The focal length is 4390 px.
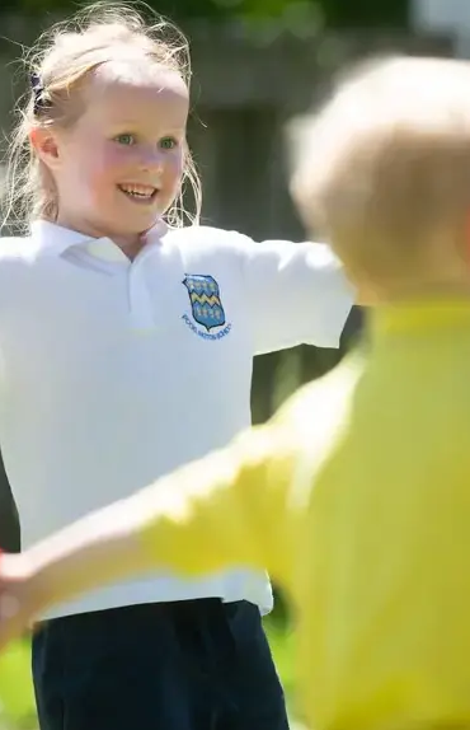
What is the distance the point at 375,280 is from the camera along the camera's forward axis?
4.79 meters

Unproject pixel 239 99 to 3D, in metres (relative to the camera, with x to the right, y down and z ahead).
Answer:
(0.02, -1.06, 17.52)

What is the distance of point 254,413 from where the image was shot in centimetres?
1760

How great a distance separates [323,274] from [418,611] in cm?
303

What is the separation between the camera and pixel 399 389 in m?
4.69

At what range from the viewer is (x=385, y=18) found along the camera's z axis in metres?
27.1

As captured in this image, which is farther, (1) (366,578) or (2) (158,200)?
(2) (158,200)

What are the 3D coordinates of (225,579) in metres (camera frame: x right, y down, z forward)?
(-0.02, 0.35, 7.18)

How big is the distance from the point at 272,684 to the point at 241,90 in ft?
33.7

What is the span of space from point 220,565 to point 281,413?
19 cm

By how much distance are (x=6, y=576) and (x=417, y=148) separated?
772 mm

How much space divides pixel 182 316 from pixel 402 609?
2838 millimetres

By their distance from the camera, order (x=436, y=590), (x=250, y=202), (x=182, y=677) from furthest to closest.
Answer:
(x=250, y=202) > (x=182, y=677) > (x=436, y=590)

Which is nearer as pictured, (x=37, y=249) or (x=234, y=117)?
(x=37, y=249)

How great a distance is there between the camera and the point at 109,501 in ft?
23.5

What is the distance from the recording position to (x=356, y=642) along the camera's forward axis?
4568 millimetres

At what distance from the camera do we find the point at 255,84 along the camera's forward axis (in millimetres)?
17565

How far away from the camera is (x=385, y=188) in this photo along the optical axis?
15.4 ft

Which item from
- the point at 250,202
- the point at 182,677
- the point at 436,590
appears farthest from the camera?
the point at 250,202

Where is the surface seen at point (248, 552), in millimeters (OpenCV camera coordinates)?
(15, 211, 4949)

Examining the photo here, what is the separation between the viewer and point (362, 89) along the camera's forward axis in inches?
194

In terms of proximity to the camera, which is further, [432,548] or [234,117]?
[234,117]

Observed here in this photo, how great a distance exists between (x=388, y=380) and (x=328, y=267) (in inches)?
110
